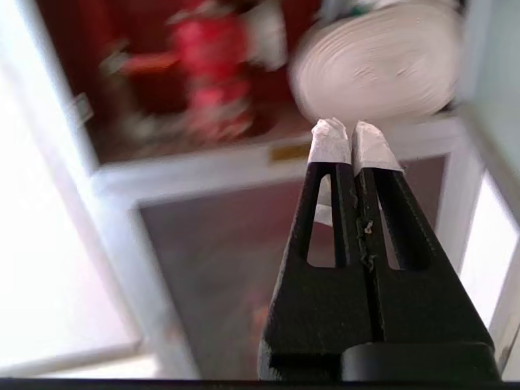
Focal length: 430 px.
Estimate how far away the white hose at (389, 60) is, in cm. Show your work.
Physical span ~ 27.7 cm
Edge pixels: (291, 73), (459, 52)
Apparent span = sqrt((459 - 291)**2 + (73 - 52)**2) = 169 px
Distance = focal length * physical span / apparent span = 430 * 27.7 / 169 = 70.5 cm
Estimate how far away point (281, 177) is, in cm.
73.6
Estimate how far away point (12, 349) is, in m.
1.150
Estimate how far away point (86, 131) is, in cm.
64.4
